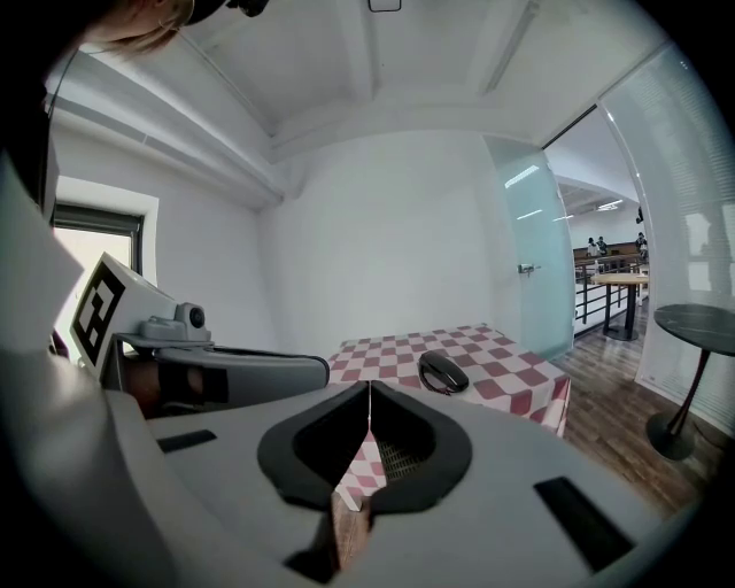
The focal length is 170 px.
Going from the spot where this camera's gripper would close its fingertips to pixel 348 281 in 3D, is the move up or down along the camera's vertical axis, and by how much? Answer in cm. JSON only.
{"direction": "up", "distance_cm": 16.5}

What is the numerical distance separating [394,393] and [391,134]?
2070 mm

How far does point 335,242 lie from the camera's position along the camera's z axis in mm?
1492

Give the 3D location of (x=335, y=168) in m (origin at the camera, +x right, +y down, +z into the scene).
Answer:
(-0.320, -1.211, 1.431)

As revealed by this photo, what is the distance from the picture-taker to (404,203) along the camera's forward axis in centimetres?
140.3

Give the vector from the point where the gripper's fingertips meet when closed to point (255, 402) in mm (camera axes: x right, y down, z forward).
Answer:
(-58, 8, -28)

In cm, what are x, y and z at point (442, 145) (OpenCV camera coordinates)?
(70.9, -144.8, 129.7)

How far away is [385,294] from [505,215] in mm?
1371

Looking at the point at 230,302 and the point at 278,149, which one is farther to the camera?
the point at 278,149

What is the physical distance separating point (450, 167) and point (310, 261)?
5.194 feet

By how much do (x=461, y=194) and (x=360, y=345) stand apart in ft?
5.025

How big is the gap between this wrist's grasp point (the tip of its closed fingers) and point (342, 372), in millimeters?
588

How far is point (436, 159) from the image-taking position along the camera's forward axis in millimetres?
1323

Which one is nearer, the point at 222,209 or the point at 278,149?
the point at 222,209

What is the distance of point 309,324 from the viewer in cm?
158.7

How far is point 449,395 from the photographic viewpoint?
390 mm

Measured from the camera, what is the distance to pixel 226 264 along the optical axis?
3.825 ft

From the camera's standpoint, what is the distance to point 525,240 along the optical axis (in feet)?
4.167

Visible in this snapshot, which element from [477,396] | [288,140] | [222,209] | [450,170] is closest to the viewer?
[477,396]

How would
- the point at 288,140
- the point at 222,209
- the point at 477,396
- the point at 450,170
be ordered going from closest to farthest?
the point at 477,396
the point at 222,209
the point at 450,170
the point at 288,140

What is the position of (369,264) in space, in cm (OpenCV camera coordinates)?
(-0.1, -26.0, 148.2)

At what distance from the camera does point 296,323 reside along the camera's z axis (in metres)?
1.601

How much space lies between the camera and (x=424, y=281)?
4.772 ft

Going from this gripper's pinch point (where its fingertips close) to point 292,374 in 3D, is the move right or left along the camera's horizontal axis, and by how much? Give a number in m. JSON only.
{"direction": "left", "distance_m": 0.039}

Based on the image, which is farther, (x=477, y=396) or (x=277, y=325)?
(x=277, y=325)

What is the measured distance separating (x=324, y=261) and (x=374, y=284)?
1.641 ft

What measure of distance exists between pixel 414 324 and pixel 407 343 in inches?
27.87
